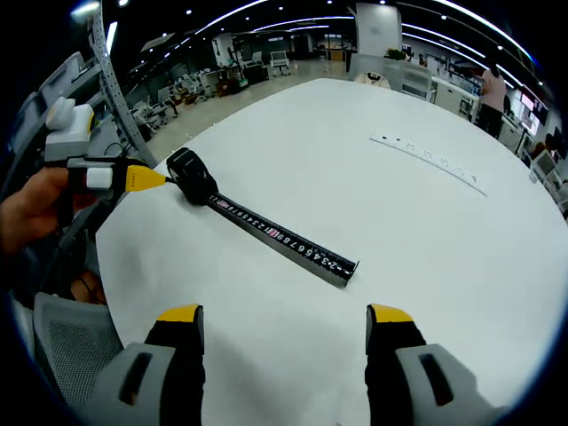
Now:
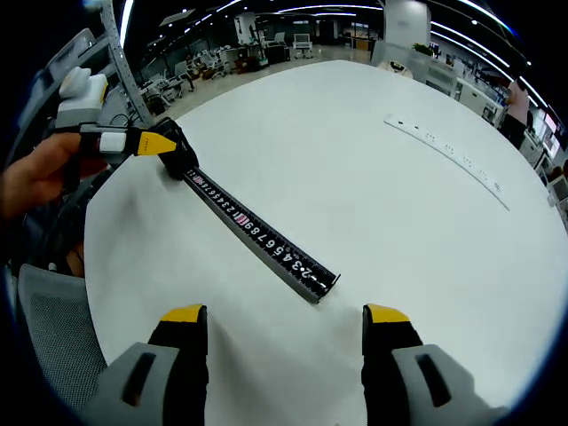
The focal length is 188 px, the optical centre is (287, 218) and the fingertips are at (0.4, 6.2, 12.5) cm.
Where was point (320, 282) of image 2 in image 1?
[344, 270]
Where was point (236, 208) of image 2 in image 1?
[266, 224]
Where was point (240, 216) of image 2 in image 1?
[271, 231]
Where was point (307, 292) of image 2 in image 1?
[336, 279]
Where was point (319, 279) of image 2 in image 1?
[343, 268]
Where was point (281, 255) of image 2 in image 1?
[311, 255]
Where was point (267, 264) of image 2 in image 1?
[301, 264]
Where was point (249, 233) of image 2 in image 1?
[283, 243]
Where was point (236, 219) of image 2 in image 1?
[268, 233]
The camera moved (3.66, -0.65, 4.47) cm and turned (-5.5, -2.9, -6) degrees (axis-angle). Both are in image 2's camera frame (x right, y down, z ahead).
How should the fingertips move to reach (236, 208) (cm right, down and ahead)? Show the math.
Match in image 1: (266, 224)
Lens distortion: small
With the camera's turn undone = (266, 224) rotated by (5.5, 2.9, 6) degrees = (276, 204)
Disparity in x = 276 - 236 = 40 px
Pixels from centre = 276 - 287 = -11 px
Depth = (focal length * move right - pixels from centre * move ahead) / disparity = (188 * 3.66 - (-11) * 4.47) / 40 = (688.08 - (-49.17)) / 40 = 737.25 / 40 = 18.4 cm
Right of the camera ~ -5.2 cm
Down from the camera ~ -1.0 cm
From the fingertips = (right, down, depth) - fingertips = (-5.2, -1.0, 18.4) - (0.4, 6.2, 12.5) = (-5.6, -7.2, 5.9) cm
Between the fingers? no
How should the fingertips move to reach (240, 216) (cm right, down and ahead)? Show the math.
Match in image 1: (271, 231)
Lens distortion: small
With the camera's turn undone = (271, 231) rotated by (5.5, 2.9, 6) degrees = (280, 212)
Disparity in x = 280 - 240 = 40 px
Pixels from centre = 280 - 287 = -7 px
Depth = (focal length * move right - pixels from centre * move ahead) / disparity = (188 * 3.66 - (-7) * 4.47) / 40 = (688.08 - (-31.29)) / 40 = 719.37 / 40 = 18.0 cm
Right of the camera = (x - centre x) * depth / focal length = (240 - 287) * 18.0 / 188 = -4.5 cm
Down from the camera = (y - centre y) * depth / focal length = (216 - 218) * 18.0 / 188 = -0.2 cm
From the fingertips = (right, down, depth) - fingertips = (-4.5, -0.2, 18.0) - (0.4, 6.2, 12.5) = (-4.9, -6.4, 5.5) cm
Between the fingers? no
